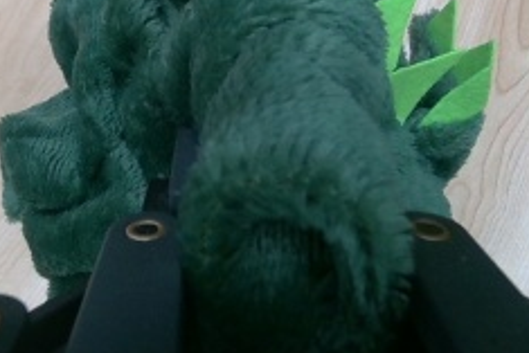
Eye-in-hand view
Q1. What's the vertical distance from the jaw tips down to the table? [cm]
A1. 14.2 cm.

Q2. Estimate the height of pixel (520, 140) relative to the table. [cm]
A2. 0.0 cm.

